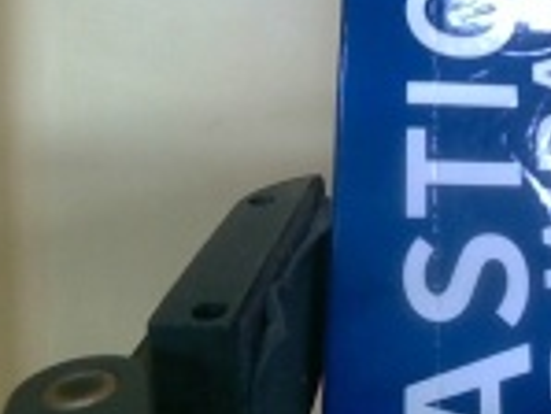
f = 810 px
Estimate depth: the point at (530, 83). 0.091 m.
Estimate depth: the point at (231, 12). 0.223 m.
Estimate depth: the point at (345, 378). 0.085 m.
